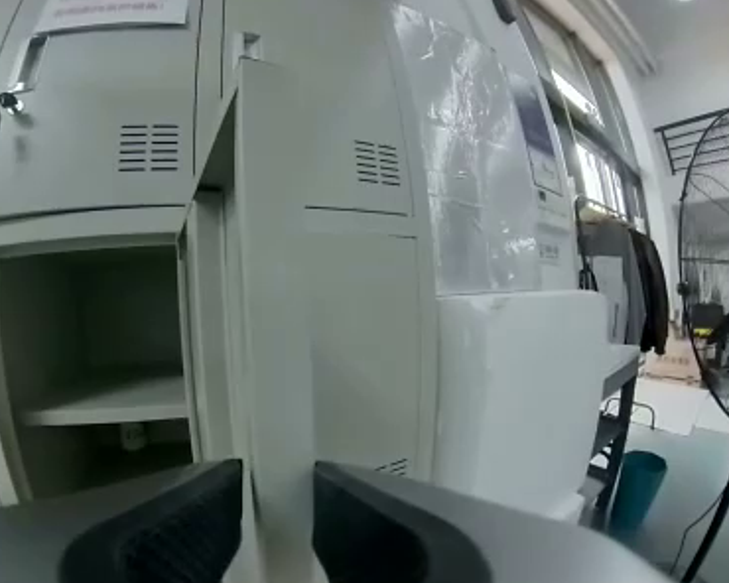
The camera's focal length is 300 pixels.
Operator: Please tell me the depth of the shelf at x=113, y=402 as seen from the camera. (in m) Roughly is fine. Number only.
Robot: 0.29
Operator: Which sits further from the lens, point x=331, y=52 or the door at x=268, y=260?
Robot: point x=331, y=52
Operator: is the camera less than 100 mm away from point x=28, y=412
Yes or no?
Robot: no
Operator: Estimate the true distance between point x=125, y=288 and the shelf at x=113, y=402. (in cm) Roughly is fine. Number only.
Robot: 35
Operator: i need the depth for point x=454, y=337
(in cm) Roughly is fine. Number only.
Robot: 45
